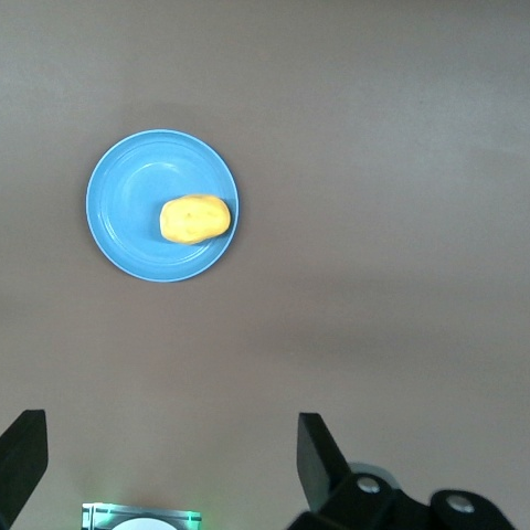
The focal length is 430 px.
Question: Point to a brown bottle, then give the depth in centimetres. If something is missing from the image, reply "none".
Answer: none

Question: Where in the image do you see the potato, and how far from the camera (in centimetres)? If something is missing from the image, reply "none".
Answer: (195, 218), 53.9 centimeters

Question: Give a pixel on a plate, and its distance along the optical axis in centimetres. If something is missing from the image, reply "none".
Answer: (126, 209), 58.1 centimeters

